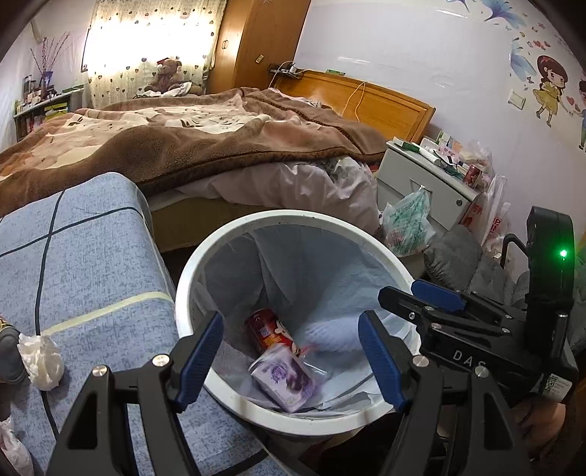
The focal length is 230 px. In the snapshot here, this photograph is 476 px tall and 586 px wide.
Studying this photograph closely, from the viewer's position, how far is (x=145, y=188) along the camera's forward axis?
0.438 metres

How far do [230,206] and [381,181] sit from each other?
60.4 centimetres

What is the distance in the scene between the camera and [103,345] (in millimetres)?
118

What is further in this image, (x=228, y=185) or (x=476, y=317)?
(x=228, y=185)

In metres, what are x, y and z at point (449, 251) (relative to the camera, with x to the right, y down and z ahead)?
(0.387, 0.026, 0.477)

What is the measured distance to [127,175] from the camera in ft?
1.361

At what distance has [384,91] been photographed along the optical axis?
3.570ft

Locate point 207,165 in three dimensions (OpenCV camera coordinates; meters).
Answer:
(-0.198, -0.172, 0.499)

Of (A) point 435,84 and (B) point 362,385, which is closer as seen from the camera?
(B) point 362,385

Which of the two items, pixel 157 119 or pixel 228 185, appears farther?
pixel 157 119

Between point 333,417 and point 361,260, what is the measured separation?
19.2 centimetres

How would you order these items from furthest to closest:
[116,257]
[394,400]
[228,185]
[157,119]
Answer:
1. [157,119]
2. [228,185]
3. [116,257]
4. [394,400]

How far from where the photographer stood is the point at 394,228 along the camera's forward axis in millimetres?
798

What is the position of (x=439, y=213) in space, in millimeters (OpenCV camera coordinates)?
(516, -94, 700)

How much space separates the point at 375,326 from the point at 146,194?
528 millimetres

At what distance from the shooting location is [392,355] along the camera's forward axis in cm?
7.5

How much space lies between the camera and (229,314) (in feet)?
0.960

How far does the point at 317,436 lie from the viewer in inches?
4.40

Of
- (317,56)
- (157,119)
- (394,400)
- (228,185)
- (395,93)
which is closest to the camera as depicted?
(394,400)

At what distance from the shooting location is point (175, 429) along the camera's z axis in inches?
1.59

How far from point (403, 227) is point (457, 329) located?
0.735 meters

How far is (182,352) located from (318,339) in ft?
0.763

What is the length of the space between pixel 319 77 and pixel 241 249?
1.714 m
